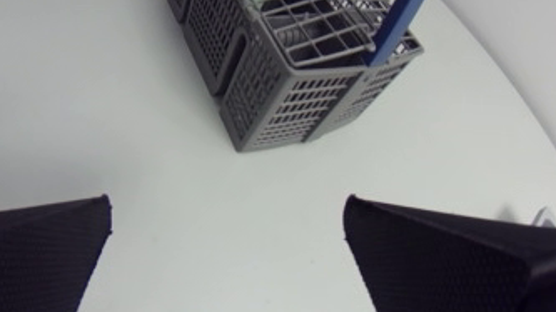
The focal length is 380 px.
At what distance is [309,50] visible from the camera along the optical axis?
0.246 m

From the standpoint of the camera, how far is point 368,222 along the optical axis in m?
0.096

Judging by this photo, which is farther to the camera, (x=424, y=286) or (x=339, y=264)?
(x=339, y=264)

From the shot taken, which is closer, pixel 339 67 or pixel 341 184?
pixel 339 67

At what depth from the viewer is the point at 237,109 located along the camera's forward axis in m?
0.311

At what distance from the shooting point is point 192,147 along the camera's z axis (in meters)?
0.316

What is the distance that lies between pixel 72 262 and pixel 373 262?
7.3 centimetres

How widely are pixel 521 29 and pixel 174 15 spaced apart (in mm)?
607

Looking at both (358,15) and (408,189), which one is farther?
(408,189)

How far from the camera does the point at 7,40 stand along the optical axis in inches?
11.31

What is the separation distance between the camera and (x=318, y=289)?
0.980 feet

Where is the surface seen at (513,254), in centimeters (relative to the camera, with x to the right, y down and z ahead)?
(3.4, 1.5, 4.6)

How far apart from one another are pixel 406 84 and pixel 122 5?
35.9 centimetres

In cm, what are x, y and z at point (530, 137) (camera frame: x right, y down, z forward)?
(43.6, -1.7, 55.0)

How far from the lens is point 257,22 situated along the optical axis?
0.800 feet

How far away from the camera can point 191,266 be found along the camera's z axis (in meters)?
0.270

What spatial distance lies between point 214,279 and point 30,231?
0.226 m
